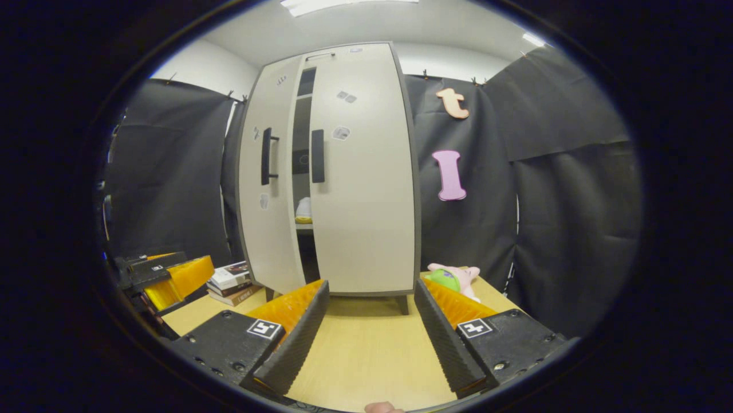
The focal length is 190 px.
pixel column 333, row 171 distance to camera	42.5 cm
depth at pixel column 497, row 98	78.5 cm
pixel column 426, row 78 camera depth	97.7 cm
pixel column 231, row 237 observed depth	84.5 cm
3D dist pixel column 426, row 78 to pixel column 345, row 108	111.4 cm
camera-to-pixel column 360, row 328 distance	42.5 cm
